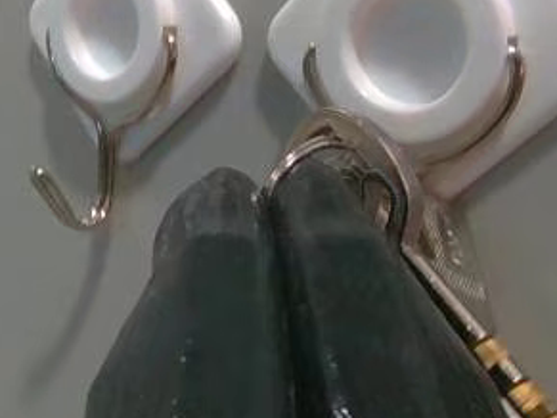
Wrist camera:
closer: the spot at pixel (523, 94) or the spot at pixel (18, 100): The spot at pixel (523, 94).
the spot at pixel (98, 68) z distance from camera: 14.8 cm.
sensor-to-spot at pixel (6, 332) distance: 18.8 cm.
estimated depth of the spot at pixel (550, 150): 11.4 cm.
the spot at pixel (456, 162) z-depth: 11.7 cm.
the spot at pixel (18, 100) distance from the spot at pixel (98, 68): 3.5 cm.
